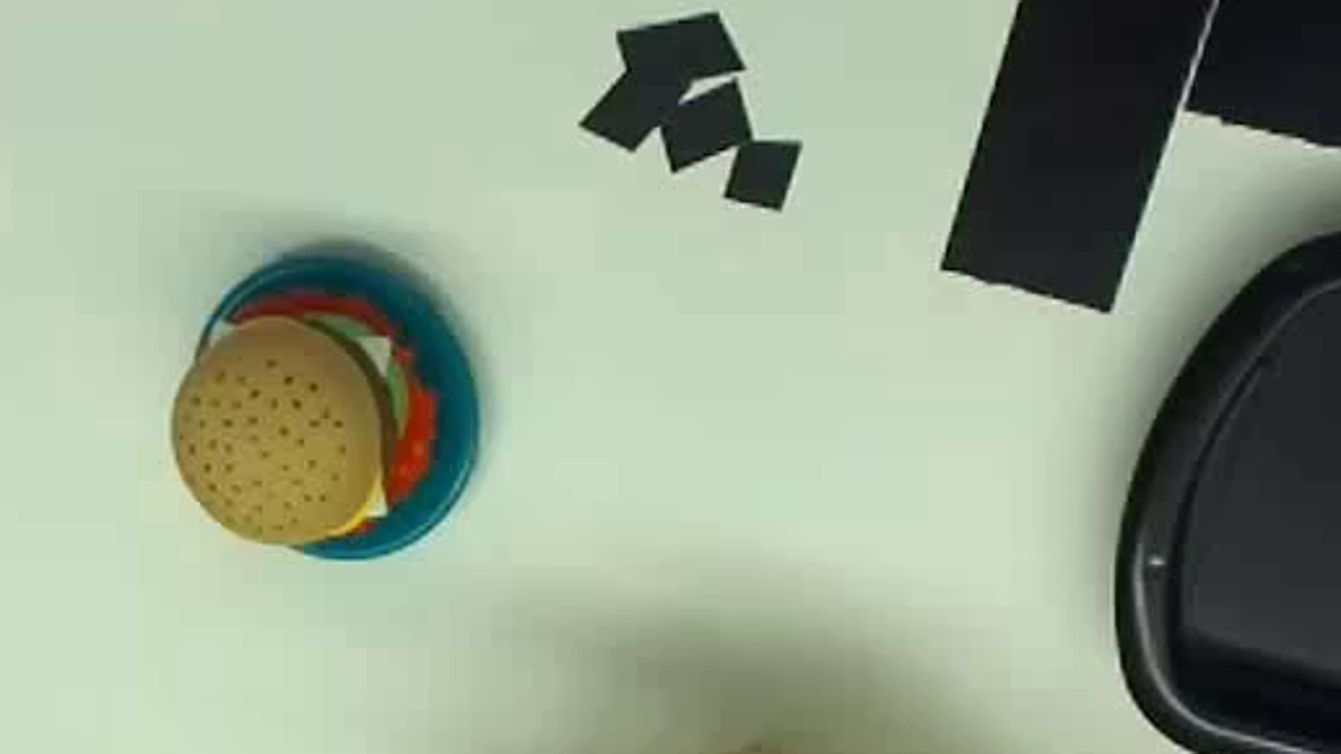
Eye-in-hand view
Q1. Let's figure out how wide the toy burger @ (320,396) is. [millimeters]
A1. 93 mm.

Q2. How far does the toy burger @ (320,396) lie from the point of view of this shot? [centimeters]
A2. 57 cm.

